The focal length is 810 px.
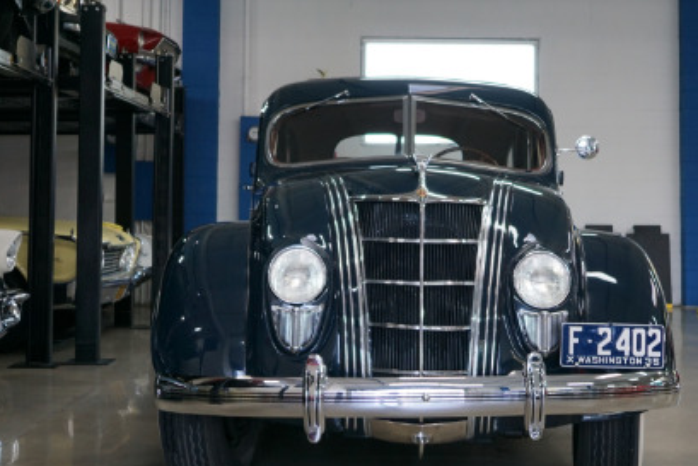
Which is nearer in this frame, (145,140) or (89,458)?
(89,458)

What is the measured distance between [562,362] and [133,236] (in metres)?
5.78

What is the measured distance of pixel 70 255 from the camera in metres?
6.50

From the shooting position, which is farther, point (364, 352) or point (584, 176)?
point (584, 176)

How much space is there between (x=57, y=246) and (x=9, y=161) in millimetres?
5152

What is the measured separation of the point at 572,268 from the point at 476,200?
1.26 feet

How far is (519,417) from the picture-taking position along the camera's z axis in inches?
99.1

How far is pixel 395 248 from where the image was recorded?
8.61 feet

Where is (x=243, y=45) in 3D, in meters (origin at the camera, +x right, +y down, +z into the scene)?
(-1.40, -2.50, 10.95)

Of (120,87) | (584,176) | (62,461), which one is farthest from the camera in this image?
(584,176)

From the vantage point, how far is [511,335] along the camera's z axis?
255cm

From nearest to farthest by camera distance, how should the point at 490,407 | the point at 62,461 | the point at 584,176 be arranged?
the point at 490,407 < the point at 62,461 < the point at 584,176

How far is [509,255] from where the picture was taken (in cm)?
259

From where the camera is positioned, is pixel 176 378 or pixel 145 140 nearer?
pixel 176 378

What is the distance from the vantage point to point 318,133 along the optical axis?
388 centimetres

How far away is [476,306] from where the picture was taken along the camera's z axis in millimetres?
2556

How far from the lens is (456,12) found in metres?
10.8

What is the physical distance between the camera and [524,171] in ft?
12.1

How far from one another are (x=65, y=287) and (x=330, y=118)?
11.6 feet

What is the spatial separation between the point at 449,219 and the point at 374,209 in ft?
0.82

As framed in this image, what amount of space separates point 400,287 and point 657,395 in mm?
870

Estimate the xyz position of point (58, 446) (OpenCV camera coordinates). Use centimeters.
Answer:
(-128, 95, 371)

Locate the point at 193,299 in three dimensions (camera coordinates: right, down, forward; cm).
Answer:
(-50, 22, 268)
